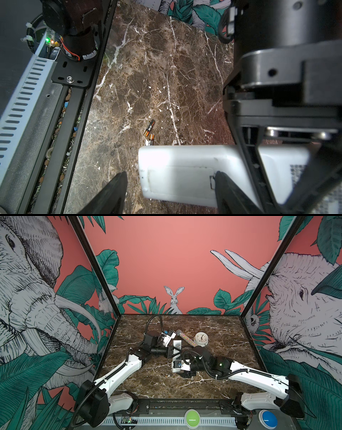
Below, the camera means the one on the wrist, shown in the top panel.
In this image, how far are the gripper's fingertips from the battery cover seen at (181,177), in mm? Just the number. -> 15
